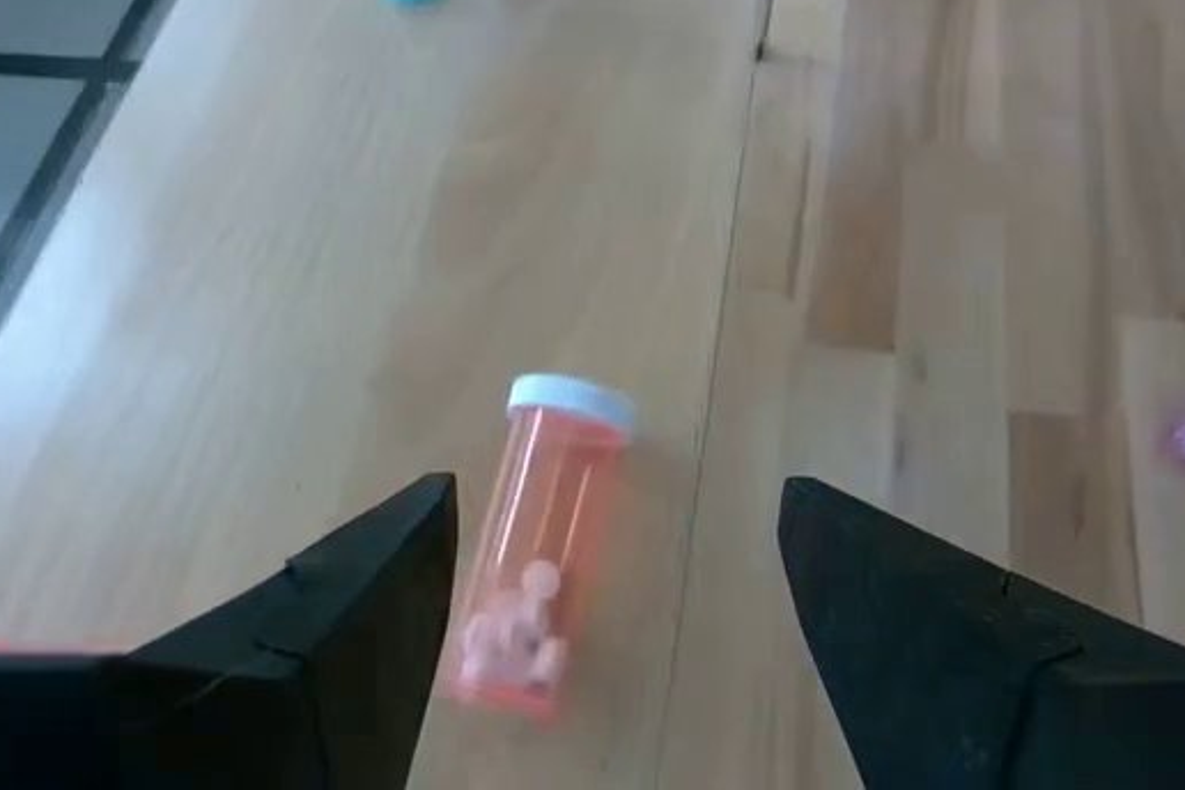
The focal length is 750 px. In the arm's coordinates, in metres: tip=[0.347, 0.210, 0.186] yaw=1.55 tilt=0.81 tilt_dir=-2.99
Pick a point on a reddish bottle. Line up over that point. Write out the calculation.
Reddish bottle: at (540, 547)
Going straight down, the gripper lands at: (657, 579)
Error right in the image: about -0.024 m
Error up in the image: about 0.007 m
Image right, in the arm's axes = (cos(yaw), sin(yaw)) = (cos(1.55), sin(1.55)) = (0.021, 1.000)
Image up, in the arm's axes = (-sin(yaw), cos(yaw)) = (-1.000, 0.021)
Move = error right * image right + error up * image up = -0.024 * (0.021, 1.000) + 0.007 * (-1.000, 0.021) = (-0.008, -0.024) m
Goal = tip + move = (0.347, 0.210) + (-0.008, -0.024) = (0.339, 0.186) m
Length of the move = sqrt((-0.008)^2 + (-0.024)^2) = 0.025 m
Lined up already (within 0.02 m)? 0.025 >= 0.02, so no
